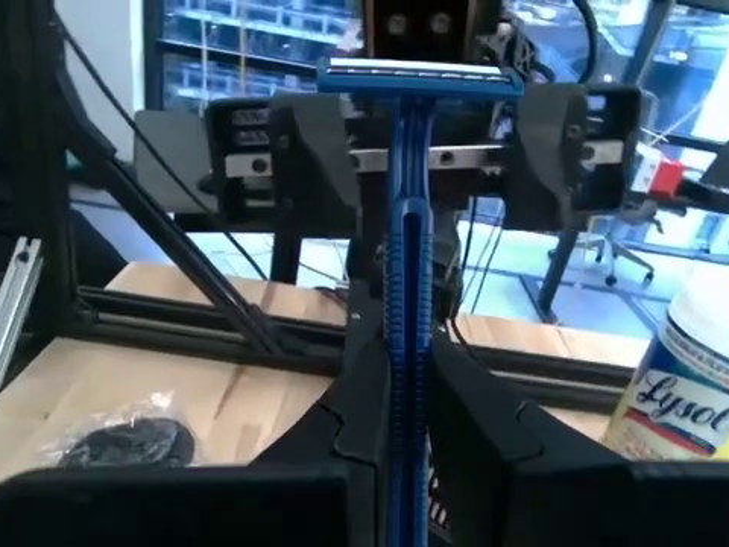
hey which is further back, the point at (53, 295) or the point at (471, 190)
That would be the point at (53, 295).
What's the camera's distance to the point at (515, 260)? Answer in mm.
Estimated at 2998mm.
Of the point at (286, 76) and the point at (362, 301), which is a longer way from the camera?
The point at (286, 76) is deeper.
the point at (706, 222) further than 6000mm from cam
No.
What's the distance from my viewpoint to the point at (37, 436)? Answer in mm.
Roughly 386mm from the viewpoint.
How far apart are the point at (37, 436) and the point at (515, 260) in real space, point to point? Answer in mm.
They're about 2872mm apart.
